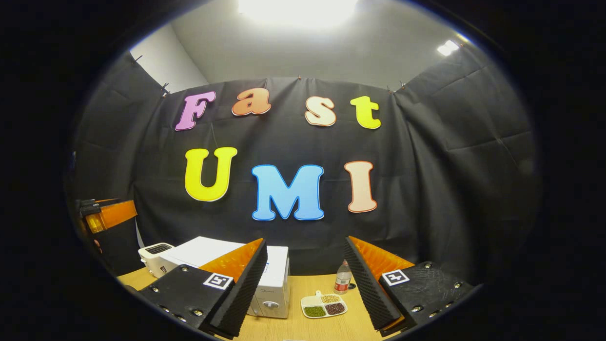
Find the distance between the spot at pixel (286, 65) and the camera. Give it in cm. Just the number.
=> 165.3
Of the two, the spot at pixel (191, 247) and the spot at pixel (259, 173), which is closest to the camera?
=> spot at pixel (191, 247)
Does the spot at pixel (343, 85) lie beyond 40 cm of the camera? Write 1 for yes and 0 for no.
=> 1
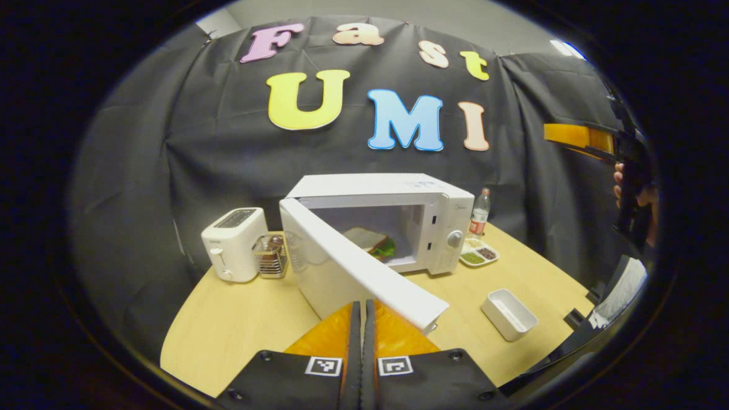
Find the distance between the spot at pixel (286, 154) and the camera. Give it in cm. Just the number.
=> 69.7
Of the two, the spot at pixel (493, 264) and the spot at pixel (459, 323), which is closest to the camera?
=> spot at pixel (459, 323)
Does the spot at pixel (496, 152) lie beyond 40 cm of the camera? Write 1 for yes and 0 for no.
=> 1
